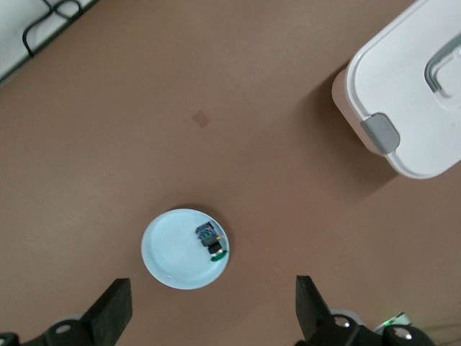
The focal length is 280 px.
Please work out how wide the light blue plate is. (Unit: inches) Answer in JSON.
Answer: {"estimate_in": 7.4}
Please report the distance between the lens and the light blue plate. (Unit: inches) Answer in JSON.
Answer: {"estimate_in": 24.1}
